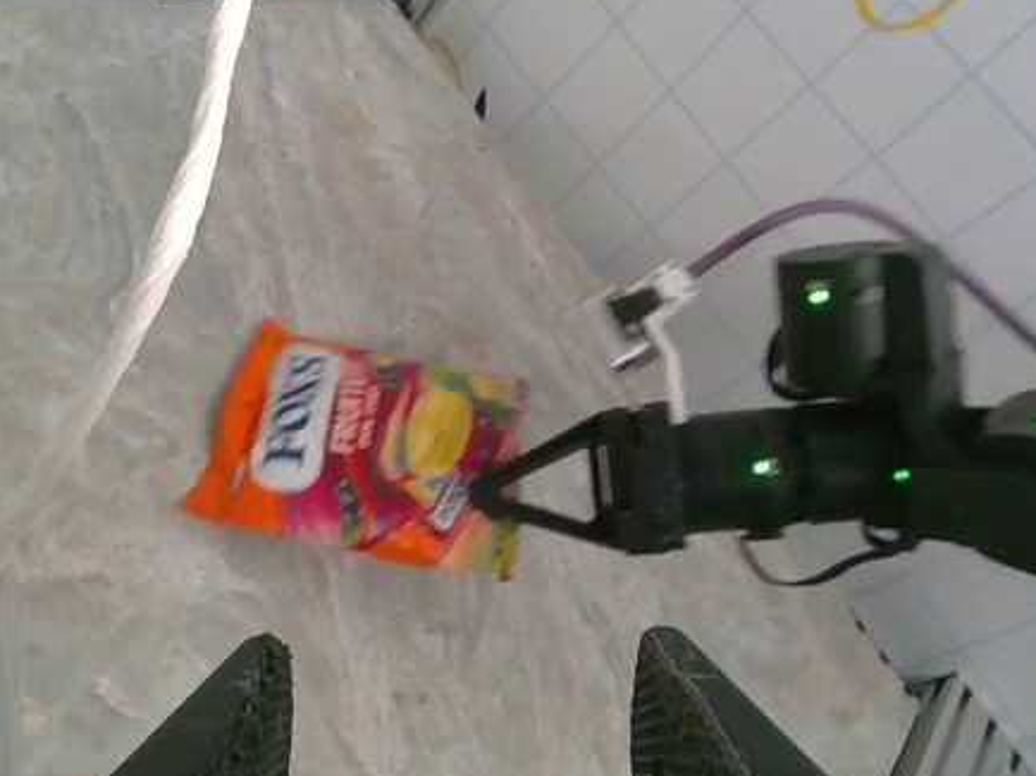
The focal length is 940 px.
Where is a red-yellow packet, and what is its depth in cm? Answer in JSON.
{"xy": [349, 447], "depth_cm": 46.5}
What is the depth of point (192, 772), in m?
0.066
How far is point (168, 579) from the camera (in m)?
0.420
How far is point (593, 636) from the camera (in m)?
0.545
